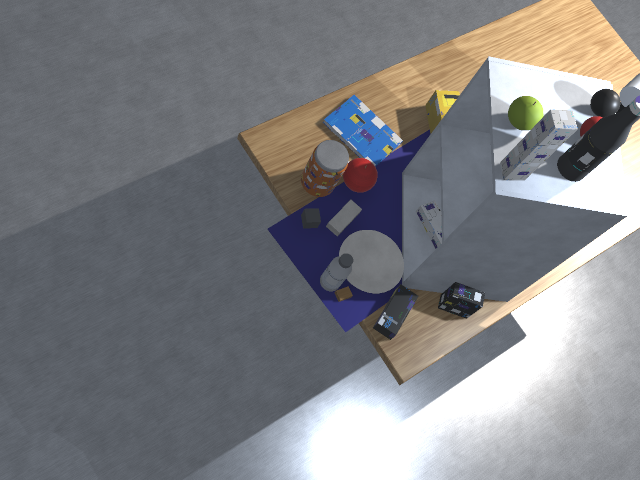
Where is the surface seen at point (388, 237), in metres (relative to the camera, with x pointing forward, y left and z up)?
(1.986, -0.164, 0.006)

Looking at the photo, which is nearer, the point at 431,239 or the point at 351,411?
the point at 431,239

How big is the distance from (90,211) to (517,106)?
156.3 centimetres

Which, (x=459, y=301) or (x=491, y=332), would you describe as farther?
(x=491, y=332)

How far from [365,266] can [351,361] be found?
791 millimetres

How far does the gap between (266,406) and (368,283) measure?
2.573 feet

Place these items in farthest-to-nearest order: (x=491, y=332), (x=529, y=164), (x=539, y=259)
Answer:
1. (x=491, y=332)
2. (x=539, y=259)
3. (x=529, y=164)

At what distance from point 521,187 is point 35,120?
178.8 cm

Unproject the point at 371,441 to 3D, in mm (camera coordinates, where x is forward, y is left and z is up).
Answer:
(2590, -161, -629)

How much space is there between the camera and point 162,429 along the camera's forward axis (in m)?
2.441

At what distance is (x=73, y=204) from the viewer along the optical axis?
8.677ft

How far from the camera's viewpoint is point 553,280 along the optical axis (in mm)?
2085

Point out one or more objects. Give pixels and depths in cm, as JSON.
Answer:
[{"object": "box", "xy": [538, 144], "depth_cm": 142.3}, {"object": "cube", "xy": [311, 218], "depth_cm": 193.7}]

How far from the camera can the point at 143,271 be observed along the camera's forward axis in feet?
8.585

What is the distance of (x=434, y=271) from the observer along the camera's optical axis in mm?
1869

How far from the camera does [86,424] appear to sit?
2.391 m

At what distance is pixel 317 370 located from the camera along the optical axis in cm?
263.6

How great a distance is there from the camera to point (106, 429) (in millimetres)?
2400
